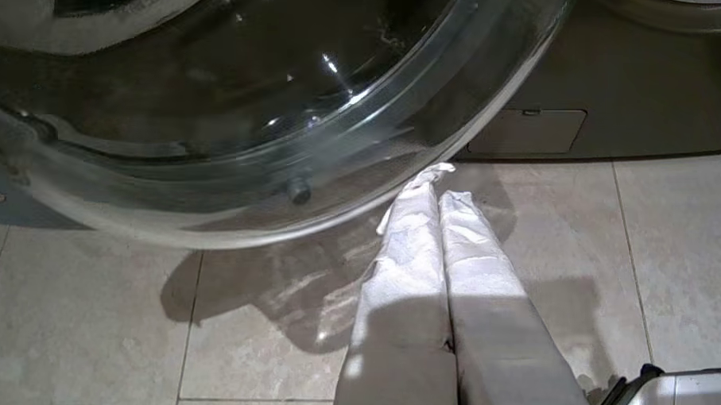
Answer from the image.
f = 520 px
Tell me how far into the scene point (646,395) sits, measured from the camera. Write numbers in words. four hundred forty-seven millimetres
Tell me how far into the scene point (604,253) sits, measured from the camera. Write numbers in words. seven hundred sixty-eight millimetres
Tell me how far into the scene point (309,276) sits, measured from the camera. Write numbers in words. seven hundred ninety-one millimetres
